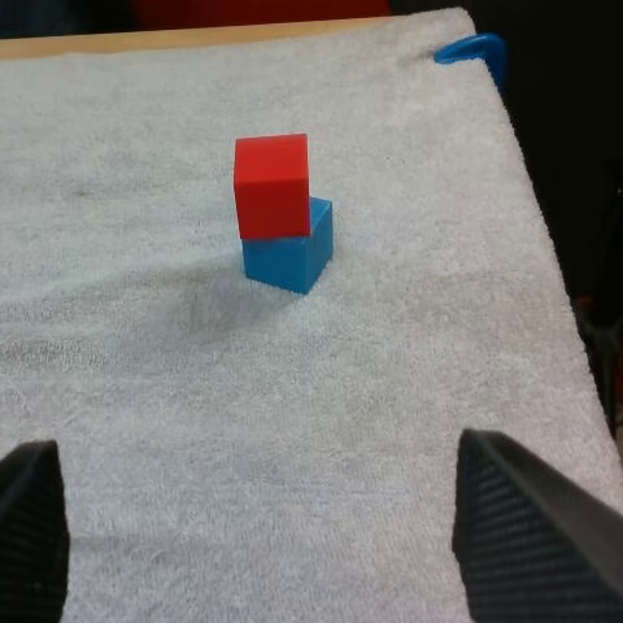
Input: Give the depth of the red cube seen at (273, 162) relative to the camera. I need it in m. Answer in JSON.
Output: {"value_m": 0.412}
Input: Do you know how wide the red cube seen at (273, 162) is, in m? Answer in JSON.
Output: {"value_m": 0.038}
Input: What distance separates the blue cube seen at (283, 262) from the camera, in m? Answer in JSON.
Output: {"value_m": 0.440}
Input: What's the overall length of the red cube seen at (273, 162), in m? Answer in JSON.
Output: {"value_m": 0.054}
